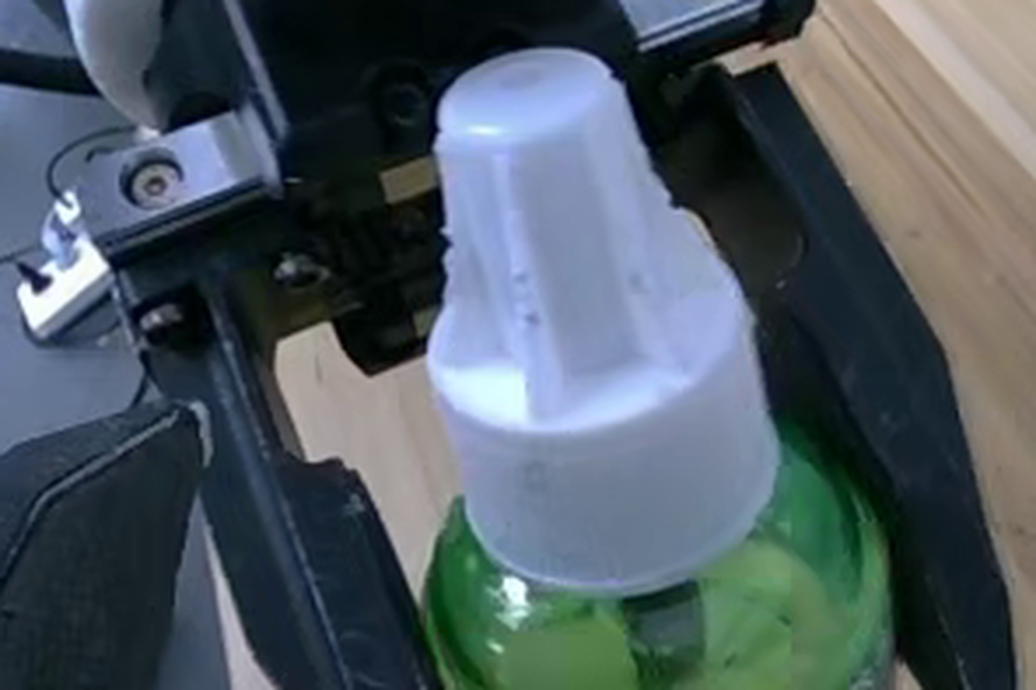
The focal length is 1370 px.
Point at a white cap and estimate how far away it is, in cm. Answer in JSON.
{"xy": [593, 369], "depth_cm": 9.9}
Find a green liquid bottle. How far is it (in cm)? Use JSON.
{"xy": [656, 576], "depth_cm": 10.8}
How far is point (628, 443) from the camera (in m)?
0.10
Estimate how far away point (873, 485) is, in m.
0.13
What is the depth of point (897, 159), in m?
0.37
